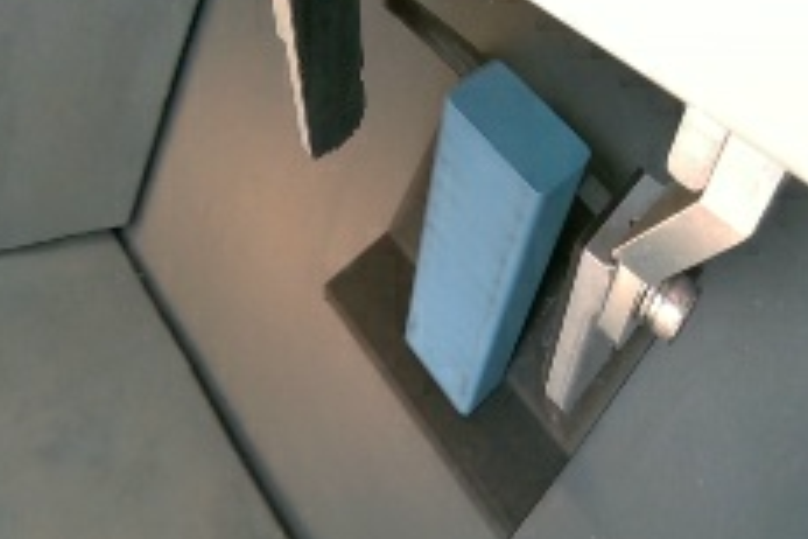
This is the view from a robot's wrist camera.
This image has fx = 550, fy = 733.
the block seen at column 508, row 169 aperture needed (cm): 4.3
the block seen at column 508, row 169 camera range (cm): 15.6
